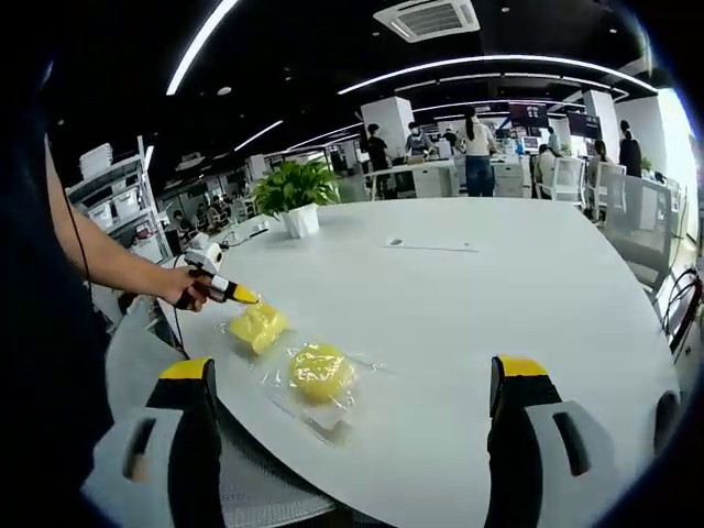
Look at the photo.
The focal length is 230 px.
Camera-wise, the yellow silicone block seen at (257, 327) or pixel (327, 404), which is closer?
Pixel (327, 404), I think.
what depth is pixel (206, 171) at
A rough figure will do.
Roughly 493 centimeters from the viewpoint.
Give me the depth of the white table seen at (484, 297). A rough figure will do.
The camera is 36 centimeters from the white table seen at (484, 297).
Is the potted plant seen at (292, 195) more distant from the camera than 200 centimeters?
no
How far into the scene is pixel (273, 392), counting from the camera? A rough figure will do.
Pixel (273, 392) sits about 27 centimeters away.
Which is nearest the camera out of pixel (373, 116) and pixel (264, 359)?
Pixel (264, 359) is nearer.
the camera and pixel (227, 369) more than 20 centimeters apart?
yes
